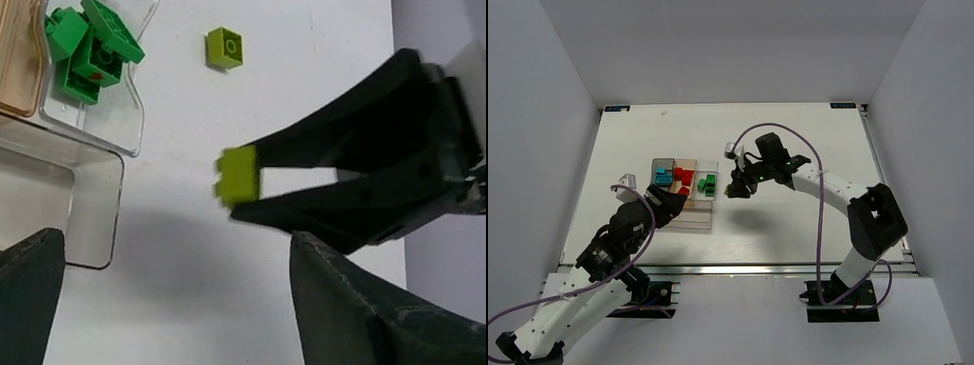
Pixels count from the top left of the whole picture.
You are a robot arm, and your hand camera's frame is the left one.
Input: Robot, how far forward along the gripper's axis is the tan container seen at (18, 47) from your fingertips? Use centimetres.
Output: 20.2 cm
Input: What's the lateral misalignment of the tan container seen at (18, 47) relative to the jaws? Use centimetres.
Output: left by 11.6 cm
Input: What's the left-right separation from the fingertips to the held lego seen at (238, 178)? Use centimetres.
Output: right by 3.2 cm
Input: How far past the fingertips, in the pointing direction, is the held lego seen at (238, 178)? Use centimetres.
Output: 10.3 cm
